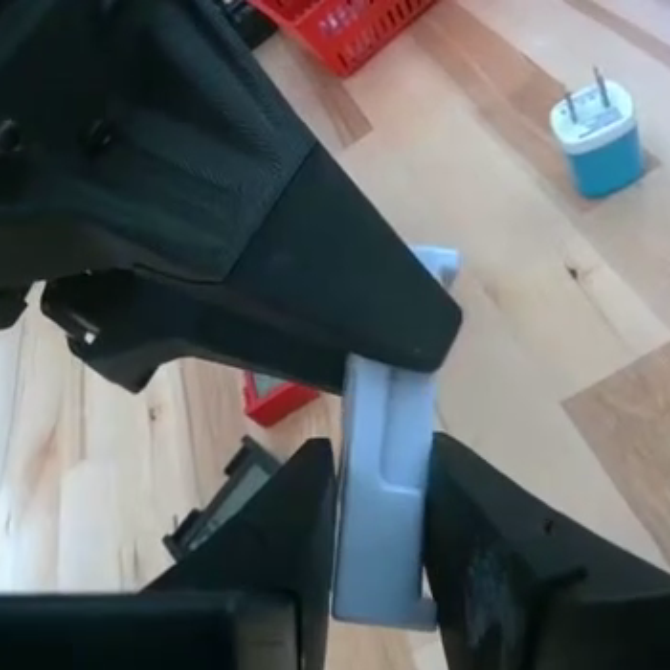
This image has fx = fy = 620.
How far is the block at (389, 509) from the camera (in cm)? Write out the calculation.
True span ≈ 3.8 cm
Edge pixels: (383, 625), (397, 369)
Apparent span = √((397 − 383)² + (625 − 369)²) = 256 px
Distance = focal length × true span / apparent span = 620 × 3.8 / 256 = 9.2 cm
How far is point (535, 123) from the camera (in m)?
0.311
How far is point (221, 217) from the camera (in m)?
0.093
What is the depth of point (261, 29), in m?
0.534
